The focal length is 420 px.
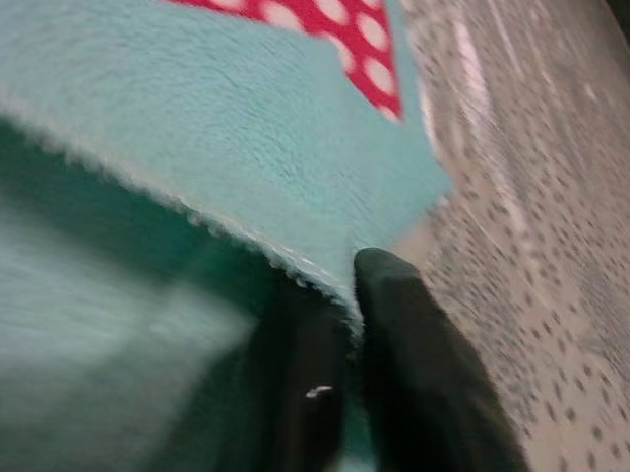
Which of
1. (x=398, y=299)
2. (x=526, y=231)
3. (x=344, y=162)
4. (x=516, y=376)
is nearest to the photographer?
(x=398, y=299)

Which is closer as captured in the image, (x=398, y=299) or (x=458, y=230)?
(x=398, y=299)

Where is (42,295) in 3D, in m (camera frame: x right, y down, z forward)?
(-0.045, 0.010, 0.069)

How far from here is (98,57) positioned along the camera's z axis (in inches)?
2.82

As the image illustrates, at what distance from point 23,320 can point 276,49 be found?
0.261ft

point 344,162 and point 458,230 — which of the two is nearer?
point 344,162

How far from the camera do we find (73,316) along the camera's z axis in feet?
0.231

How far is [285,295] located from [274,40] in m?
0.068

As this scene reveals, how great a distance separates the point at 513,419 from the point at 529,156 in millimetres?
158

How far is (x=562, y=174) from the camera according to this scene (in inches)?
10.04

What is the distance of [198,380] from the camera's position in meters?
0.076

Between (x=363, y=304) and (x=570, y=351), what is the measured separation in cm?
14.5

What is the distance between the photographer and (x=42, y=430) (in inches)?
2.54

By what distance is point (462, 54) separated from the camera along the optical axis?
229 millimetres

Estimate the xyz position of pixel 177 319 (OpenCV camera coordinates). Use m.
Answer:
(-0.026, 0.016, 0.078)

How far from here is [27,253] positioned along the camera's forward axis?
6.9cm

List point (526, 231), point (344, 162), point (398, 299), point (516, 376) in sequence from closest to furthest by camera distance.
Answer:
point (398, 299), point (344, 162), point (516, 376), point (526, 231)

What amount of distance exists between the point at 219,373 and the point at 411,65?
0.156 metres

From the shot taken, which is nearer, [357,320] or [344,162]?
[357,320]

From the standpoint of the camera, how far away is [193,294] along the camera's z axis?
0.079m

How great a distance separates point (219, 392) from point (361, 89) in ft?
0.343

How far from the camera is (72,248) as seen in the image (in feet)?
0.238

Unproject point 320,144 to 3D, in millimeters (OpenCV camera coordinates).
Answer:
(1, -23, 103)
